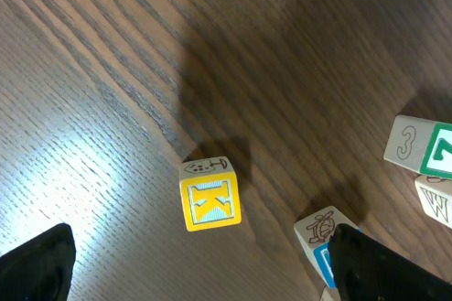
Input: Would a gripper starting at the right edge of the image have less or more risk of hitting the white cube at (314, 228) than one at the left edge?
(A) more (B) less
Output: (A)
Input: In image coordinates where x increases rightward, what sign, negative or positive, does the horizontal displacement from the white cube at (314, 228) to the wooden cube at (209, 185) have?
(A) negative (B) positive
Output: (A)
